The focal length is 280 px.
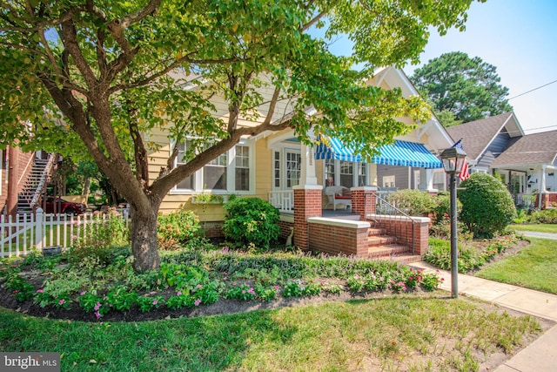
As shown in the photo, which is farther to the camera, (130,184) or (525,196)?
(525,196)

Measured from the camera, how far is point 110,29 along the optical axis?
331 centimetres

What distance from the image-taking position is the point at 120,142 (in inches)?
247

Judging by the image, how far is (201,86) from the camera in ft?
20.4

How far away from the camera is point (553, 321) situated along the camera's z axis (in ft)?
13.2

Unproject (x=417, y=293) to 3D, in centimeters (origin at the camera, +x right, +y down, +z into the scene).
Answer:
(250, 193, 496)

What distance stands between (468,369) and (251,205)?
239 inches

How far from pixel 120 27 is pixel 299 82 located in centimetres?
225

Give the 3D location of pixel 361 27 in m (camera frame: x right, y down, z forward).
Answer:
(2.22, -4.23, 7.36)

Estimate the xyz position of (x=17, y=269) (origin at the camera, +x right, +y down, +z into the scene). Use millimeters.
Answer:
(-4734, 1517, 5000)

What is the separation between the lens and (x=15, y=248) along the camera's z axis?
7527 mm

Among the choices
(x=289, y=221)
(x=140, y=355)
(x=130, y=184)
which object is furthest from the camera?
(x=289, y=221)

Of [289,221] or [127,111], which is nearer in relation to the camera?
[127,111]

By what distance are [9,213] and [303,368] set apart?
1148 cm

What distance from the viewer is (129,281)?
4289 millimetres

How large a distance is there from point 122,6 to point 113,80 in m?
1.07

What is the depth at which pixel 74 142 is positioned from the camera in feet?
18.4

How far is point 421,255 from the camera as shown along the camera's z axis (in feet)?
23.8

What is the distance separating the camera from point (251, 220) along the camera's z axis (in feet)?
25.2

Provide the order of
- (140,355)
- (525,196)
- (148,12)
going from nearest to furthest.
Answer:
(140,355), (148,12), (525,196)

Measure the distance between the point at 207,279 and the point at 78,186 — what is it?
2500cm

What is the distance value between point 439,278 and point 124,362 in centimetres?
530

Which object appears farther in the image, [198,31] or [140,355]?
[198,31]
